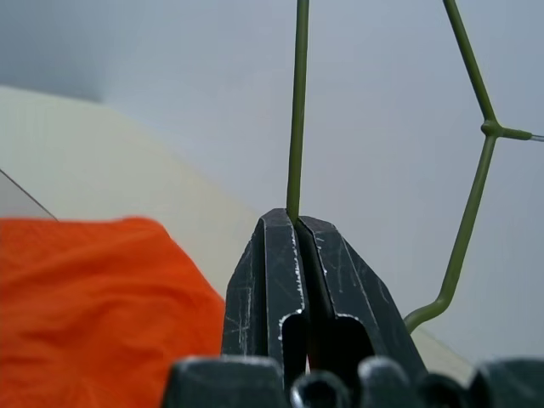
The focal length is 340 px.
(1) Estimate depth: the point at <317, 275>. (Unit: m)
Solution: 0.067m.
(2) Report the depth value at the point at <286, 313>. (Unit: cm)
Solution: 5.8cm.
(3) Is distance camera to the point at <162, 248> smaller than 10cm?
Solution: No.
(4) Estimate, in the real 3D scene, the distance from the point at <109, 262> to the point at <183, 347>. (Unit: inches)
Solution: 4.0in.
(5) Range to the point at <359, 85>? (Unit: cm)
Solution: 55.5cm.
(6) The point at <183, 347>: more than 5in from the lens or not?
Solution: Yes.
